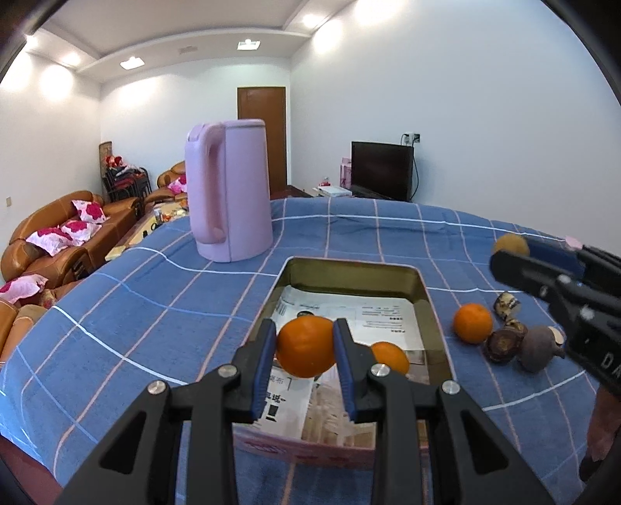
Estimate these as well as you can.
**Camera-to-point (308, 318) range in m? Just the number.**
0.122

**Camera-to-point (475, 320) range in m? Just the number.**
0.185

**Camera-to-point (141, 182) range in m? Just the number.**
2.918

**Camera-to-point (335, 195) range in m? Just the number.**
2.064

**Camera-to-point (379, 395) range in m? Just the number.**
0.068

